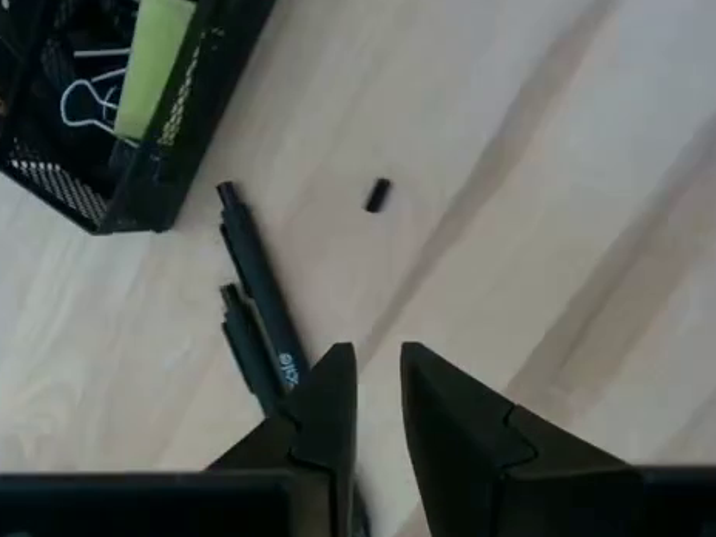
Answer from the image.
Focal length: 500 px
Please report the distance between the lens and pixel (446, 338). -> 16.9cm
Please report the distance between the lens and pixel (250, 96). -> 17.6cm
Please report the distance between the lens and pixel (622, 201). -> 15.1cm
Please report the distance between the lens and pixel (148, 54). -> 15.4cm
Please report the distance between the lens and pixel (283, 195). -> 17.8cm
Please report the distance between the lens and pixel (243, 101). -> 17.7cm
